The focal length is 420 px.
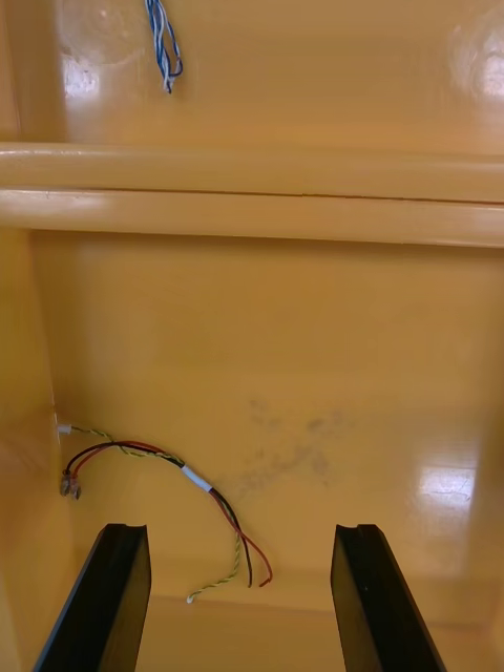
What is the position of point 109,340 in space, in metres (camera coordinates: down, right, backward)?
(0.003, -0.077, -0.240)

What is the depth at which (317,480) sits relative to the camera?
261 mm

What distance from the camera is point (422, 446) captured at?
24.8 centimetres

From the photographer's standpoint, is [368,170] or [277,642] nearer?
[368,170]

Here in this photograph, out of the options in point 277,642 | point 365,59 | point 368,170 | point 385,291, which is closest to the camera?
point 368,170

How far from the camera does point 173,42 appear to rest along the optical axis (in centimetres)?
18.8

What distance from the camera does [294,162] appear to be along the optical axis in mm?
144

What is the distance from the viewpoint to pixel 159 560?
292 mm

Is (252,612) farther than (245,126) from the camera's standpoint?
Yes

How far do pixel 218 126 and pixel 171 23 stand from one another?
0.157 feet

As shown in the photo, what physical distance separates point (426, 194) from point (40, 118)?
18.4cm

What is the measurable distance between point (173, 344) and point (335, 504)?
146 mm

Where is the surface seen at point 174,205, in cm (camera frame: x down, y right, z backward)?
(-4.8, -2.5, -15.1)

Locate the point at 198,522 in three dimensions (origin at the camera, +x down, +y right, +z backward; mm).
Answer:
(126, -30, -279)

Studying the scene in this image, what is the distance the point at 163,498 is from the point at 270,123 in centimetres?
23.3

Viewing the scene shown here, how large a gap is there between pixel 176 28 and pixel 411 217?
0.455 ft

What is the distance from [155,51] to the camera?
0.189 meters

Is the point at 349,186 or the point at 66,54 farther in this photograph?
the point at 66,54

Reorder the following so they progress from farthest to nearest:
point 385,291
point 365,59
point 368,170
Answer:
point 385,291 → point 365,59 → point 368,170

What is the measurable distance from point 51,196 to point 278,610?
12.07 inches

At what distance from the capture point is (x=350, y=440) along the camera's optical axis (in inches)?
9.85

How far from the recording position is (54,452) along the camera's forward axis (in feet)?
0.863

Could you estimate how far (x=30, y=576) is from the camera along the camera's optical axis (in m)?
0.246
